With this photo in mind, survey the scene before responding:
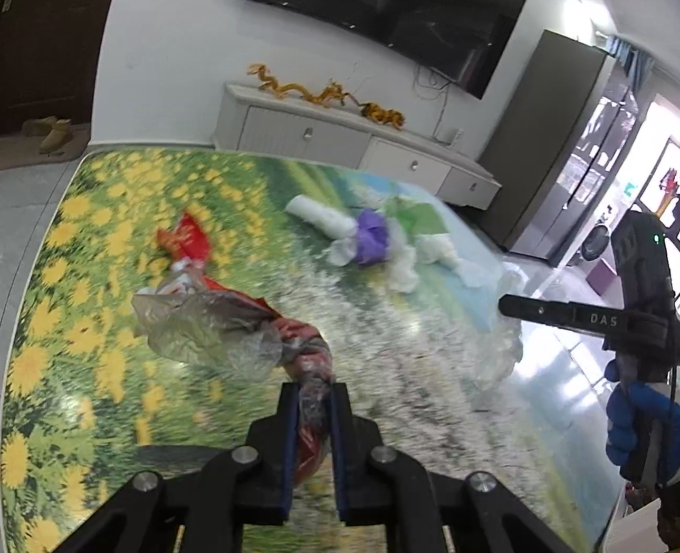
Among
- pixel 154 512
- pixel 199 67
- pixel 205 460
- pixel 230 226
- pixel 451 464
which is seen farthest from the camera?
pixel 199 67

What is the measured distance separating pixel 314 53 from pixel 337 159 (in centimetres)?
54.2

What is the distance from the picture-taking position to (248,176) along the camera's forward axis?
370 millimetres

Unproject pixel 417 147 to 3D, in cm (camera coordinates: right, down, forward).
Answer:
(40.6, -66.8, 155.3)

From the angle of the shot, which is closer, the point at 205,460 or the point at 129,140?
the point at 205,460

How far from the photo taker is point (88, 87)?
3.828ft

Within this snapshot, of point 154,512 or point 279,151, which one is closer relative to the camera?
point 154,512

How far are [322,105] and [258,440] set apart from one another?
1.50 meters

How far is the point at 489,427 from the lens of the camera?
0.21 metres

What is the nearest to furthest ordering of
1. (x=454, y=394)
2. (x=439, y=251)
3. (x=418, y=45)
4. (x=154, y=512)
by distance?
(x=154, y=512), (x=454, y=394), (x=439, y=251), (x=418, y=45)

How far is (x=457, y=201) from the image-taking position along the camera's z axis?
1.97 meters

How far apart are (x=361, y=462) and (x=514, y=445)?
8.42 inches

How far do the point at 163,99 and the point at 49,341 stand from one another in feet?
4.56

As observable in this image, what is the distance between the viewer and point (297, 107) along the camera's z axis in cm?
114.2

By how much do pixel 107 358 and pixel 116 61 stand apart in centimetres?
142.2

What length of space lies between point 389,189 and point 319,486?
45.7 centimetres

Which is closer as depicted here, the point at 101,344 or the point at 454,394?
the point at 101,344

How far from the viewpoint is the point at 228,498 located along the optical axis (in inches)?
2.04

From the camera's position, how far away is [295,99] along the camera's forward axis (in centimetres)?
123.7

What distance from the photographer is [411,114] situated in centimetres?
170.9

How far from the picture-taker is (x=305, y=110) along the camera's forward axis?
1167 millimetres

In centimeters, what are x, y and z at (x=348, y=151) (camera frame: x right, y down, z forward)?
(4.5, -56.9, 139.8)

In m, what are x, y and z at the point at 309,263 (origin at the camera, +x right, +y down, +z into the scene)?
(-0.026, -0.012, 0.281)
